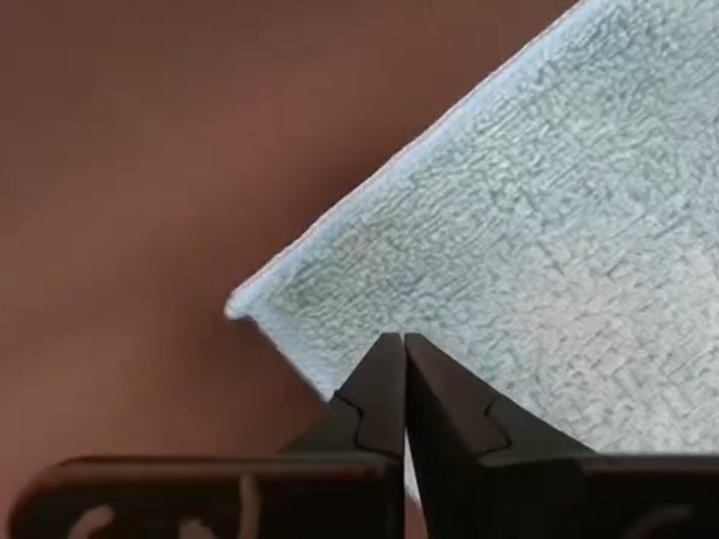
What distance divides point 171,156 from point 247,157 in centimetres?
1.9

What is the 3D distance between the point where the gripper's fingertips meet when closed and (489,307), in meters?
0.028

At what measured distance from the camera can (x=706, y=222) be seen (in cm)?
12.3

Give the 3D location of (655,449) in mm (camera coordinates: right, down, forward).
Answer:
(77, 47, 125)

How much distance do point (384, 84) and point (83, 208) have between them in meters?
0.079

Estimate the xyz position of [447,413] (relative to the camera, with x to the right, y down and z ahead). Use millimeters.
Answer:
(13, 21, 70)

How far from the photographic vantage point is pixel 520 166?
0.120 metres

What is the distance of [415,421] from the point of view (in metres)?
0.087

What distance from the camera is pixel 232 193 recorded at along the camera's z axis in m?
0.118

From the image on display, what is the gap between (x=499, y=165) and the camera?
120 mm

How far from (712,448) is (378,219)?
10.6cm

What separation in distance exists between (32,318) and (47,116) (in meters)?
0.050

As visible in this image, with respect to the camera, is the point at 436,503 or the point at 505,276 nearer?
the point at 436,503

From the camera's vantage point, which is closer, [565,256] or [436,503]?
[436,503]

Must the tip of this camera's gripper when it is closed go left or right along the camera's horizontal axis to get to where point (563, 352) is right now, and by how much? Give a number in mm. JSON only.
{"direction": "right", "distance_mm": 42}

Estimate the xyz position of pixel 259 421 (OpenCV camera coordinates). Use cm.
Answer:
(-2.6, 3.9, 12.5)

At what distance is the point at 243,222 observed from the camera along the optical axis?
119mm

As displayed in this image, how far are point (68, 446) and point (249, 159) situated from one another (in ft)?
0.294

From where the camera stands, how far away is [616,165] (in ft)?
0.398

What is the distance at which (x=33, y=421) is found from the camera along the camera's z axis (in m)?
0.126

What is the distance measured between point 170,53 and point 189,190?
0.032 m

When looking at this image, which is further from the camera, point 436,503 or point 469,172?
point 469,172

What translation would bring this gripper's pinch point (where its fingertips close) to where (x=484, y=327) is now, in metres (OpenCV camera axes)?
(0.021, -0.006, 0.012)

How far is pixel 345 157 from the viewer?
11.7 centimetres
